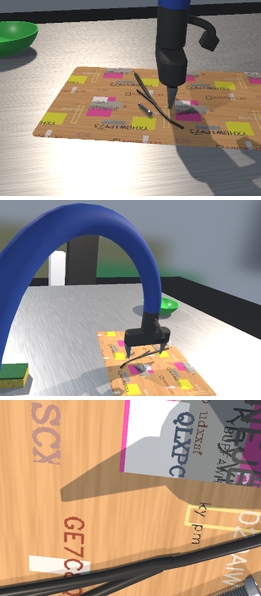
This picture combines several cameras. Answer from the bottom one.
The distance from the camera to the spot at (129, 400) is 10.6 cm.
Comparing how far the spot at (138, 593) and the spot at (222, 434) are from the camera, the nearer is the spot at (222, 434).
From the spot at (23, 583) to the spot at (18, 577) it is 0.4 cm.
The scene depth at the spot at (100, 523) is 13.0 cm.
The scene depth at the spot at (238, 503) is 12.1 cm.
Looking through the camera, the spot at (18, 577) is about 14.6 cm away.
The spot at (138, 593) and the spot at (100, 523) are 4.0 cm apart.
The camera sees the spot at (23, 583) at a depth of 14.7 cm.
